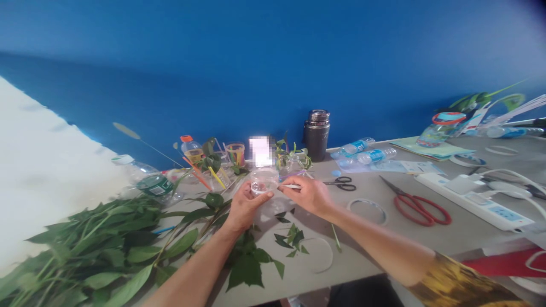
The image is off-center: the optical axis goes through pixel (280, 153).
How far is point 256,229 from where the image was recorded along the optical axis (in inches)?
12.93

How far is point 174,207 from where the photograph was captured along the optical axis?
16.06 inches

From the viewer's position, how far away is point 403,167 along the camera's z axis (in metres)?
0.50

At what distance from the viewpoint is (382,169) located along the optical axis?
1.649 ft

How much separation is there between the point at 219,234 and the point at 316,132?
0.44 meters

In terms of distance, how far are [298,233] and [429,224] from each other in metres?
0.30

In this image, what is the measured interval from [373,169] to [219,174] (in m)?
0.55

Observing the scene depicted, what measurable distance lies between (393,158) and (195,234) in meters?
0.75

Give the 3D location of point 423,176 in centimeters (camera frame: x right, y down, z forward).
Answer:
(45.2, 9.8, 42.6)

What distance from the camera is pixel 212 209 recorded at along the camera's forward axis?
14.80 inches

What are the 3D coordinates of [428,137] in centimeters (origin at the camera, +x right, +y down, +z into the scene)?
(65.1, -9.1, 59.2)

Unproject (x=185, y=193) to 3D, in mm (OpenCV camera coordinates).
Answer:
(-322, 184, 458)

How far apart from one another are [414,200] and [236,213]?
46.9 centimetres

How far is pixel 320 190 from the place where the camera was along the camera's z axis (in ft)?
0.89

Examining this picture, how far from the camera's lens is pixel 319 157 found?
0.56 metres

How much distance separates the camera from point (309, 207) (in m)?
0.26

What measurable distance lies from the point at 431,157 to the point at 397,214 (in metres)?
0.41

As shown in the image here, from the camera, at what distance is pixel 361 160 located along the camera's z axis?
0.54 metres
